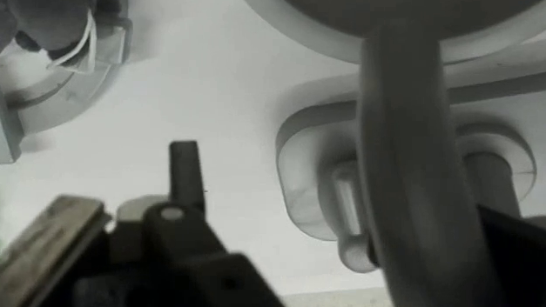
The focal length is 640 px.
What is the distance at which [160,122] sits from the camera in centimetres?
30.6

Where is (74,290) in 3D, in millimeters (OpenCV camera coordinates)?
(-35, 24, 111)

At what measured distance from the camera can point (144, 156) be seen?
316 millimetres

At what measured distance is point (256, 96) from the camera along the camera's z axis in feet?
0.979

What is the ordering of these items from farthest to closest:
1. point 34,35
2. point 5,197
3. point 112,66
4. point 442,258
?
point 5,197 > point 112,66 > point 34,35 > point 442,258

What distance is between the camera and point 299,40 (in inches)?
10.65

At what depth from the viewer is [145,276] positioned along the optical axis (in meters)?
0.097

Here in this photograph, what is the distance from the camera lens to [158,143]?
0.312 meters

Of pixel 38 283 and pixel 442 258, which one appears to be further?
pixel 442 258

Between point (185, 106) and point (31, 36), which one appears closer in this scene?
point (31, 36)

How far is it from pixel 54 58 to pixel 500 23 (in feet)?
0.594

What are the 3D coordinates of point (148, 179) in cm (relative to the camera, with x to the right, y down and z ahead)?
(-6.4, 1.3, 32.2)

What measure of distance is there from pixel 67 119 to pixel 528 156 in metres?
0.206

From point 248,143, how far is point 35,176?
11.5 centimetres

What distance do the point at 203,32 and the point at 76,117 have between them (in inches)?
2.96

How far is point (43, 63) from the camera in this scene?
11.10 inches

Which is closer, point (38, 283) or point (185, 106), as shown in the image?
point (38, 283)

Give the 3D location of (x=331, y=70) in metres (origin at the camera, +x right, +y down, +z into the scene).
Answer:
(0.025, -0.037, 0.291)

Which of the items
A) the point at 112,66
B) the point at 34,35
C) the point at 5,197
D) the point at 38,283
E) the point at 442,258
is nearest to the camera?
the point at 38,283

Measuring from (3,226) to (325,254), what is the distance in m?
0.176

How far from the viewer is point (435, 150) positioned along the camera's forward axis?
0.132m

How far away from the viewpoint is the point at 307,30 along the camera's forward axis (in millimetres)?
266

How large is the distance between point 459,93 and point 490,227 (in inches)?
6.42
